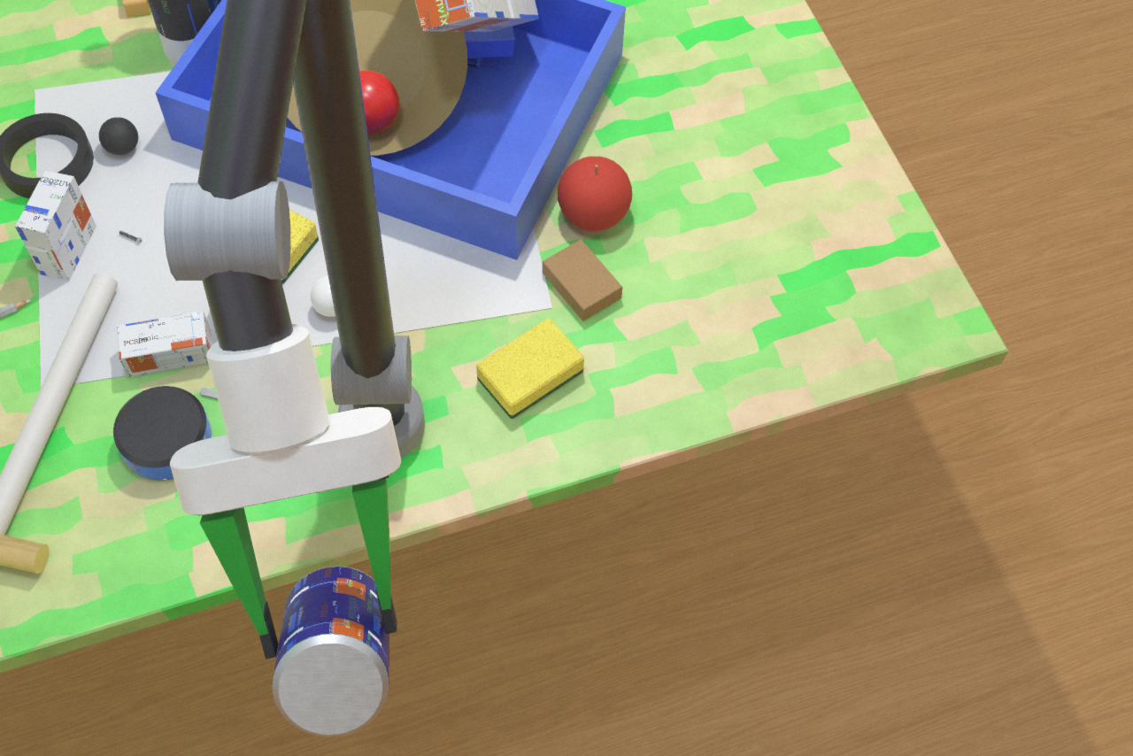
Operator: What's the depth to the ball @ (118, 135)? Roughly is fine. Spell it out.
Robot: One hundred forty-seven centimetres
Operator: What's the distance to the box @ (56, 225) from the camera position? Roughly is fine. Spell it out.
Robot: One hundred thirty-seven centimetres
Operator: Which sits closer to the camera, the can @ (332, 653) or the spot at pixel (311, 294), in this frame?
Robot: The can @ (332, 653)
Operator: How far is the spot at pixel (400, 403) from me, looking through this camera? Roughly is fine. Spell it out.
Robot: One hundred twenty-five centimetres
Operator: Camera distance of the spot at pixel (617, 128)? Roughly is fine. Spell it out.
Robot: One hundred fifty-four centimetres
